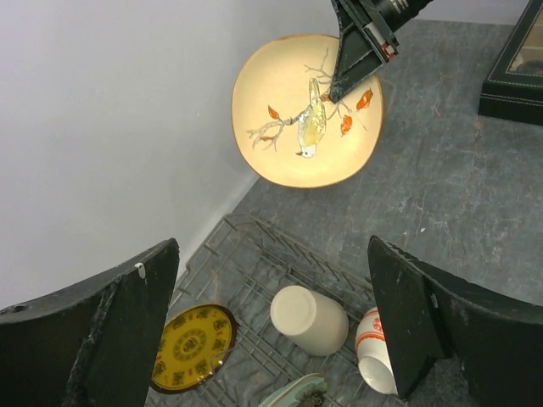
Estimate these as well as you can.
Q1. Is the cream floral plate seen at 302,140 sitting left or right of the fingertips?
A1. right

Q2. Along the approach axis only, how far from the fingertips to the yellow plate seen at 198,338, in m? Digits only.
A2. 0.089

Q3. State the distance between the gripper fingertips and the pale teal plate seen at 306,392. [m] Digits only.
A3. 0.344

Q4. Tell me the sideways distance I'd have to cover to line up with the yellow plate seen at 198,338. [m]
A4. left by 0.120

Q5. how far in front of the tool tip is the cream floral plate seen at 302,140, along the approach
[m] Digits only.
A5. 0.286

